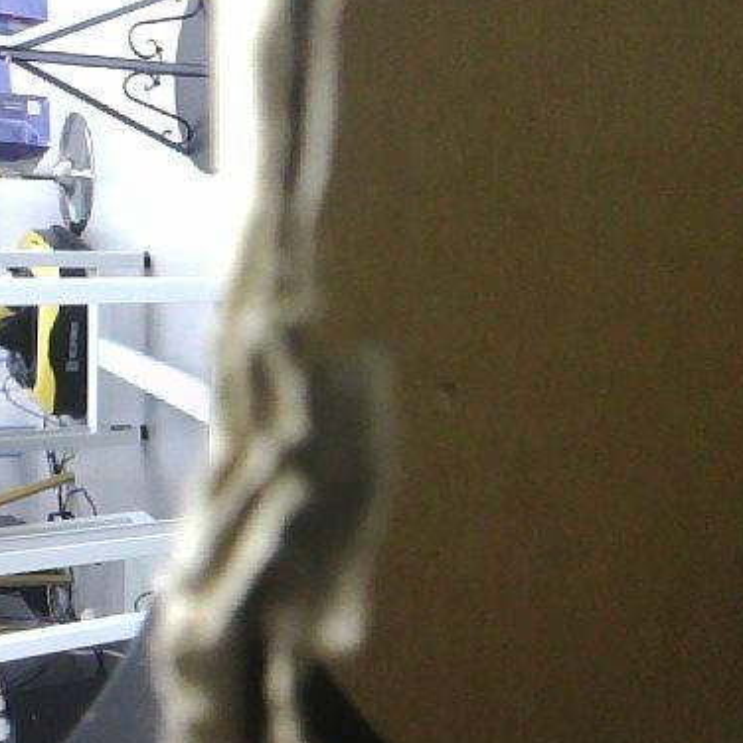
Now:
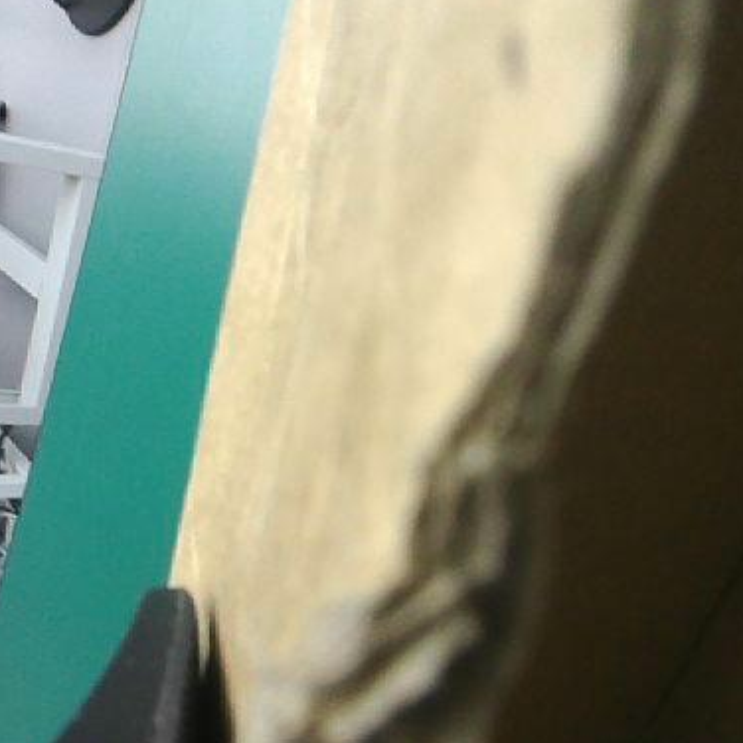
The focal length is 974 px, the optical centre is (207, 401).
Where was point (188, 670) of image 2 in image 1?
on the gripper
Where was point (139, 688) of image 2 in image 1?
on the gripper
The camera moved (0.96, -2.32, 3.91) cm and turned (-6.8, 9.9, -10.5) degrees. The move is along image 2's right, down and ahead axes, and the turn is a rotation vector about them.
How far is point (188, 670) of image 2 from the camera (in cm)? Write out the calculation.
Match in image 1: it moves with the camera, so can't triangulate
Estimated depth ≈ 9.5 cm
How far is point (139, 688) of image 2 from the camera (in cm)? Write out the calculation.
Match in image 1: it moves with the camera, so can't triangulate
Estimated depth ≈ 9.2 cm
